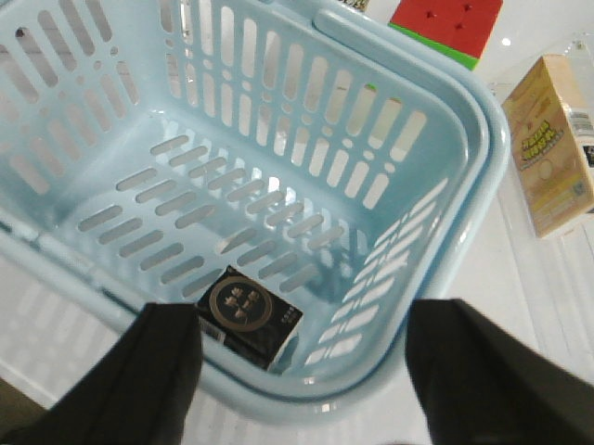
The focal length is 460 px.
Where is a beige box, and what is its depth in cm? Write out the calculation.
Pixel: (548, 111)
Opposite edges: (534, 65), (574, 226)
Size in pixels = √((574 - 534)² + (226 - 65)²) = 166 px
True size ≈ 15.6 cm
Depth = focal length × true size / size in pixels = 460 × 15.6 / 166 = 43.2 cm
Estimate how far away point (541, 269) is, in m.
0.43
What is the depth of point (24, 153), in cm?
34.2
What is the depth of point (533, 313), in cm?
41.1
